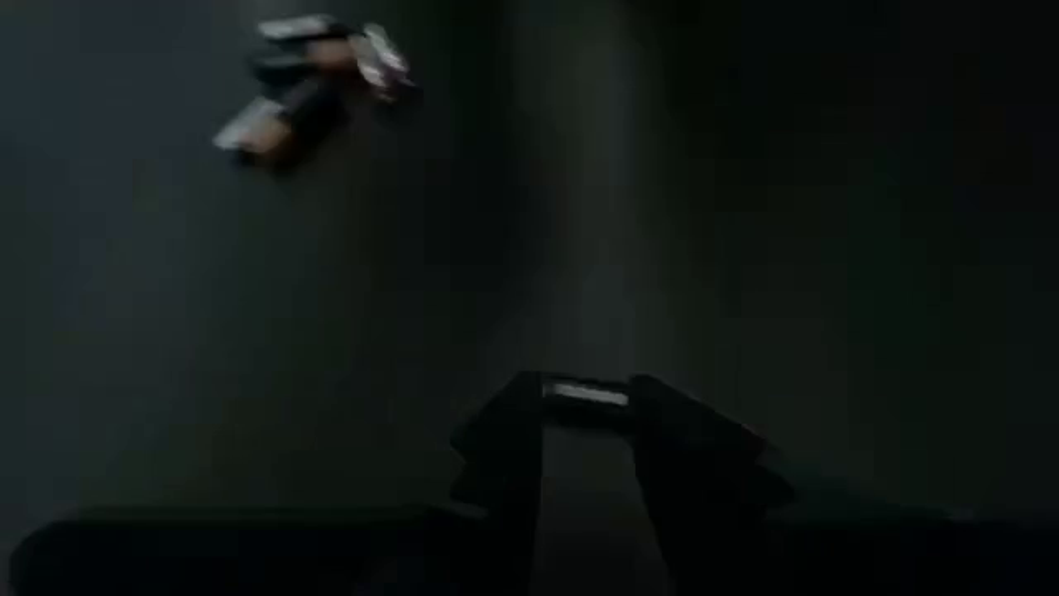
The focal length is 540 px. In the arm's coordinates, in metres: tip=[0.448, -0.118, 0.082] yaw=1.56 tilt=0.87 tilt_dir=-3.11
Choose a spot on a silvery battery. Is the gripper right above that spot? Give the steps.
Silvery battery: at (588, 394)
Where the gripper would land: (577, 474)
Offset right in the picture ~ 0.005 m
Offset up in the picture ~ 0.026 m
Picture right, in the arm's axes = (cos(yaw), sin(yaw)) = (cos(1.56), sin(1.56)) = (0.011, 1.000)
Picture up, in the arm's axes = (-sin(yaw), cos(yaw)) = (-1.000, 0.011)
Move = offset right * picture right + offset up * picture up = 0.005 * (0.011, 1.000) + 0.026 * (-1.000, 0.011) = (-0.026, 0.005) m
Target = tip + move = (0.448, -0.118) + (-0.026, 0.005) = (0.422, -0.113) m
Length of the move = sqrt((-0.026)**2 + 0.005**2) = 0.026 m
Lined up (within 0.02 m)? 0.026 >= 0.02, so no
